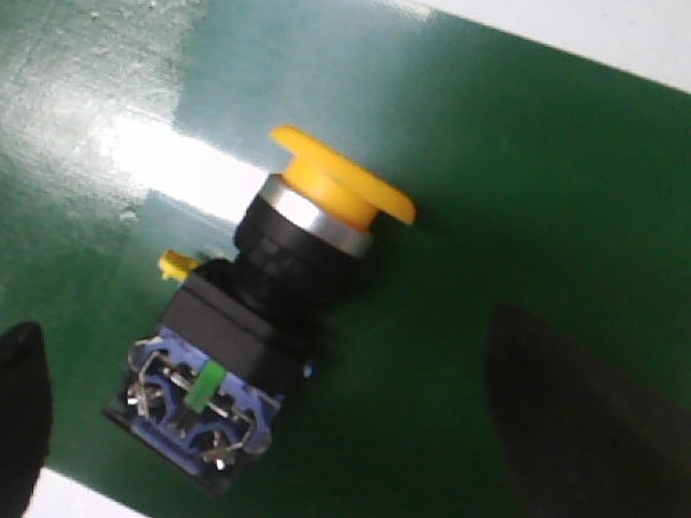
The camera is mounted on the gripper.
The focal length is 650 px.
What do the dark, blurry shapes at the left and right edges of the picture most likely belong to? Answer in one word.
Gripper
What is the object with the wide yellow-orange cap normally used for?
It is pressed by hand to control an electrical circuit.
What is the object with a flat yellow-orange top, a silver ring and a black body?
A push button switch
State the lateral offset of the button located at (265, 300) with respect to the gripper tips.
0.2 cm to the left
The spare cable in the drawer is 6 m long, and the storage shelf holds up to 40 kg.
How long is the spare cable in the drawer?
The spare cable in the drawer is 6 m long.
